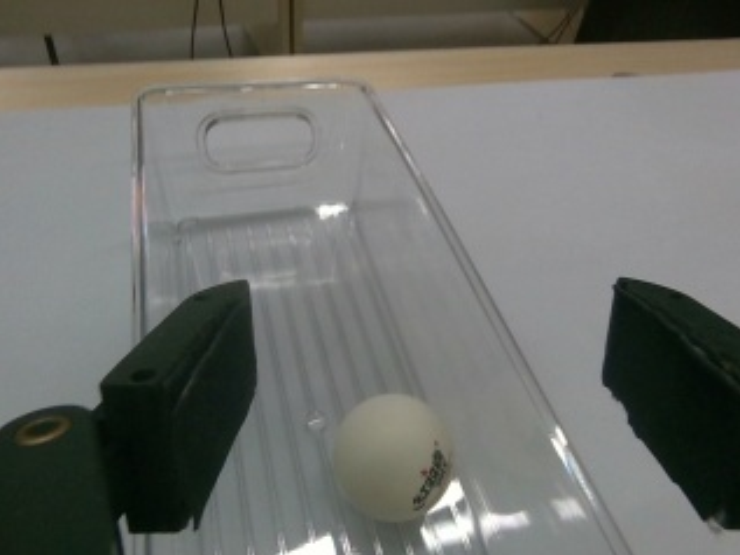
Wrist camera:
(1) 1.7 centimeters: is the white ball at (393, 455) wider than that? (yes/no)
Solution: Yes
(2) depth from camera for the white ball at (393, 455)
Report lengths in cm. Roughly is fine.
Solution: Around 16 centimeters
